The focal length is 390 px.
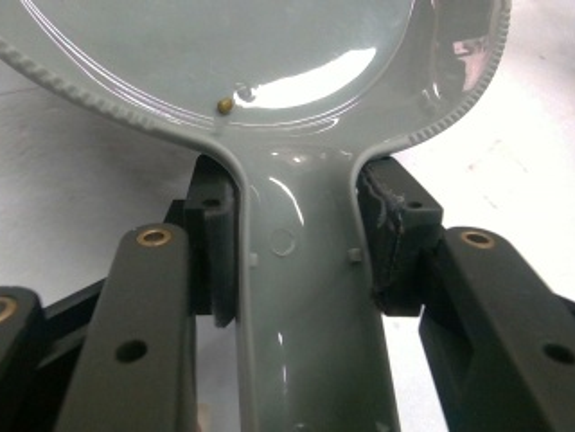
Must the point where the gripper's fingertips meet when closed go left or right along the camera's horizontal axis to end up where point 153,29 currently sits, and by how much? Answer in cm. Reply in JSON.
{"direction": "left", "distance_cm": 3.5}

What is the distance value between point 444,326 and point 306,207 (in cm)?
3.6

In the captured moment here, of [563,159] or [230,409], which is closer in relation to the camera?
[230,409]

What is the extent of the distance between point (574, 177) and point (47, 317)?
0.275 metres

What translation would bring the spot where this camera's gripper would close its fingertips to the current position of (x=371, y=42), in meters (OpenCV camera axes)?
(0.027, -0.050, 0.015)

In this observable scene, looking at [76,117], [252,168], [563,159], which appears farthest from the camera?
[563,159]

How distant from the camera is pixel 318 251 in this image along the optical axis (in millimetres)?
84

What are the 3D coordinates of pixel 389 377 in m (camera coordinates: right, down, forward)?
(0.020, 0.032, 0.078)

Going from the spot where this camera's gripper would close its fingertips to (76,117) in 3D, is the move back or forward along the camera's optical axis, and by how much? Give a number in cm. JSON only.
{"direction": "forward", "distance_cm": 2.5}

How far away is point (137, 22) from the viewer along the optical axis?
0.102 meters

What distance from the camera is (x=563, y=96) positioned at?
27.1cm

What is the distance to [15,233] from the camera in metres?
0.111

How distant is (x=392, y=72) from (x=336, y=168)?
0.046m

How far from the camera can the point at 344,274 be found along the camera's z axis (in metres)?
0.083

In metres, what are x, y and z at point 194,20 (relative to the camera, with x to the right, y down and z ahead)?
(-0.026, -0.055, 0.109)

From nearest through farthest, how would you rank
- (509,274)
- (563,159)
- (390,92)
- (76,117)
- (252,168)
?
(509,274)
(252,168)
(390,92)
(76,117)
(563,159)

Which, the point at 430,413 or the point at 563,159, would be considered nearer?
the point at 430,413

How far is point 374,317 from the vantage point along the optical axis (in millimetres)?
80

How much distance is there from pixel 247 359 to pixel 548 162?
0.233 meters

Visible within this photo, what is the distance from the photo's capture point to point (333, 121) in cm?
11.0

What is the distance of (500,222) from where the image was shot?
196mm

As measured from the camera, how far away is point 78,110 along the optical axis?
0.134 meters

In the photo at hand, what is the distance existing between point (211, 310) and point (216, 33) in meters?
0.078

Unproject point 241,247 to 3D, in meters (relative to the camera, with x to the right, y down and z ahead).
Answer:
(-0.009, 0.006, 0.079)

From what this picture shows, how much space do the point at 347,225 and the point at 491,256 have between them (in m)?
0.029

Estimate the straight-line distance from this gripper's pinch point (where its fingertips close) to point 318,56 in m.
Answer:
0.045

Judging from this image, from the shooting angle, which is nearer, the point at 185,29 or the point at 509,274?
the point at 509,274
